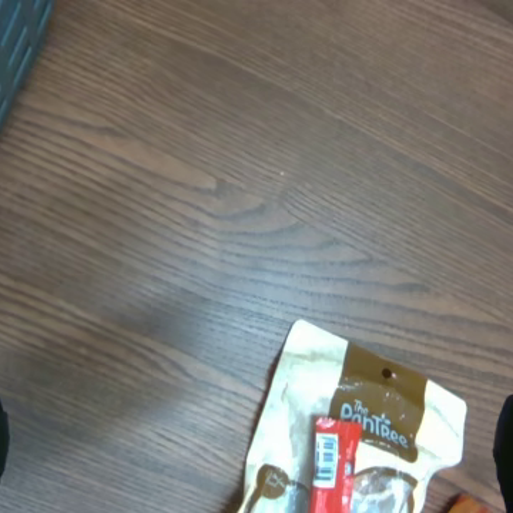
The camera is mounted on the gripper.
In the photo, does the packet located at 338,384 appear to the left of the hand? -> nope
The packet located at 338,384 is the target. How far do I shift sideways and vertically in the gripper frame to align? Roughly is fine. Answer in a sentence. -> It's 66 mm to the right and 150 mm down in the gripper's frame.
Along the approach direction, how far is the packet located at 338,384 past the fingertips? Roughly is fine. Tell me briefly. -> Roughly 182 mm ahead of the tips.
